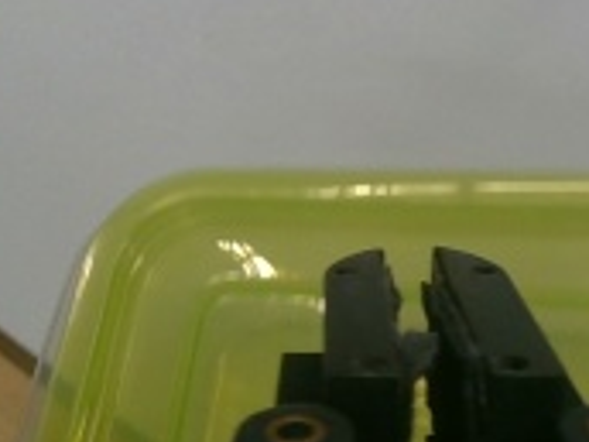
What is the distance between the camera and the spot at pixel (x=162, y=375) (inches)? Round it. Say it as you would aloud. Seven inches.
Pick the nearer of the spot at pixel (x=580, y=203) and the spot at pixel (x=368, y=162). The spot at pixel (x=580, y=203).
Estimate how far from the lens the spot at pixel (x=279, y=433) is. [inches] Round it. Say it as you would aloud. Three inches.
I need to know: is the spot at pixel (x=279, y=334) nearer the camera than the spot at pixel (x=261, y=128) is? Yep.
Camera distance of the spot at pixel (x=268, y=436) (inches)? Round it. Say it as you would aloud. Three inches.
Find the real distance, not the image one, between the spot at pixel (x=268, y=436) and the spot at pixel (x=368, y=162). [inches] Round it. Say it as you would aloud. Six inches.
